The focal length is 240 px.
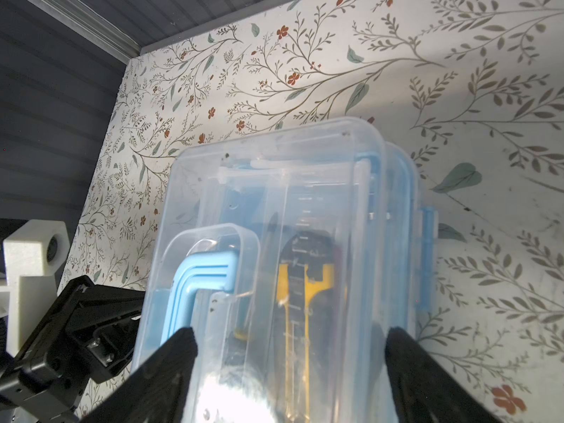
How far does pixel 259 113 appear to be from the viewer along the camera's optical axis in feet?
1.008

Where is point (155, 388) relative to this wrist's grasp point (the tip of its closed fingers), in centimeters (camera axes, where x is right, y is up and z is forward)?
(-3.9, 0.1, -2.4)

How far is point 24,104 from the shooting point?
51.3cm

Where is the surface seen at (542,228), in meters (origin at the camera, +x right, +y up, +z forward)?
(0.165, -0.010, 0.144)

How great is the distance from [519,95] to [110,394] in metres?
0.265

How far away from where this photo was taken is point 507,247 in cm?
15.2

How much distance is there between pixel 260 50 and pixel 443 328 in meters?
0.360

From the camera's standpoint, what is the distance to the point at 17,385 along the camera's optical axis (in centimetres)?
16.6

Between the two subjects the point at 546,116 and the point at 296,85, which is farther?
the point at 296,85

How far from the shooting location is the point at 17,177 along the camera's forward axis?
0.525 meters

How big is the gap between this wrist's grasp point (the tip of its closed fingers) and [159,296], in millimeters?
92

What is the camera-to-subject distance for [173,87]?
1.468 feet

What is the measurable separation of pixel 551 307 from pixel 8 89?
0.846 metres

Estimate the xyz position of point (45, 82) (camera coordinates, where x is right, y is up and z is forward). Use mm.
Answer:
(-517, 266, 531)

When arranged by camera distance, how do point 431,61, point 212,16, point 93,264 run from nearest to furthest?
1. point 431,61
2. point 212,16
3. point 93,264

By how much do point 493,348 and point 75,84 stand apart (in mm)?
832

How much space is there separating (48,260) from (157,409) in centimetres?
16.5

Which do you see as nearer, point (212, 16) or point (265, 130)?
point (265, 130)

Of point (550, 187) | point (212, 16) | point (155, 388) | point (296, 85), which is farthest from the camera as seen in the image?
point (212, 16)

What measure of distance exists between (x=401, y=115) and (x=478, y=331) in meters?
0.165

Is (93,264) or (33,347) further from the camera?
(93,264)

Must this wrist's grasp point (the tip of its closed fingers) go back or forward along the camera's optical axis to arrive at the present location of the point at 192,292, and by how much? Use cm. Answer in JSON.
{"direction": "forward", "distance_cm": 3.8}

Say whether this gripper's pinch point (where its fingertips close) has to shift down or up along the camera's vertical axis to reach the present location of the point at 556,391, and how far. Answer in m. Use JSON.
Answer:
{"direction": "down", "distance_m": 0.047}

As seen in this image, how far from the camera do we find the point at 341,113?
24.0cm

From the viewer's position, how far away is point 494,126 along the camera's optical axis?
6.55 inches

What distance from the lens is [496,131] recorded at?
0.542 feet

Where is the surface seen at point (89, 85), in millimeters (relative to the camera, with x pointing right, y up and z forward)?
(-468, 289, 588)
